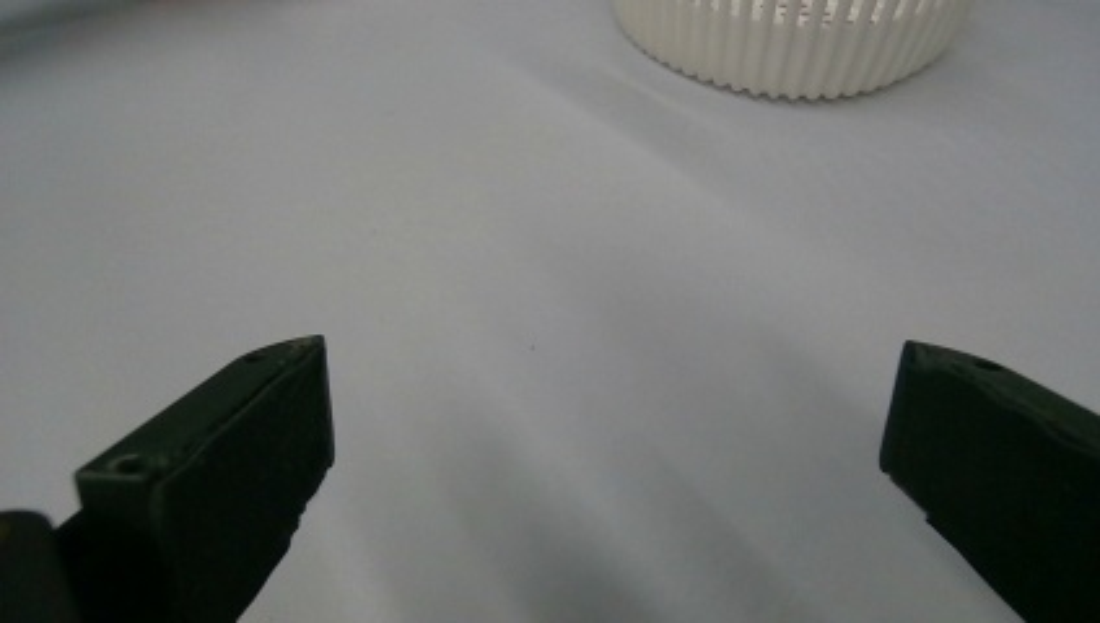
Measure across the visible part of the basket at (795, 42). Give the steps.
Actual size ≈ 11.4 cm
Edge pixels: (644, 50), (945, 50)
Size in the image = 945 - 644 = 301 px
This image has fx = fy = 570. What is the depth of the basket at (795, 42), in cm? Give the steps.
Distance from the camera = focal length × actual size / size in the image = 570 × 11.4 / 301 = 21.6 cm
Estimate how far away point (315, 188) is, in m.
0.224
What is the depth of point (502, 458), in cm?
14.8
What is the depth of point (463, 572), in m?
0.132
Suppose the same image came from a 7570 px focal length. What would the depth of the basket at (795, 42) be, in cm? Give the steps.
Distance from the camera = focal length × actual size / size in the image = 7570 × 11.4 / 301 = 286.7 cm
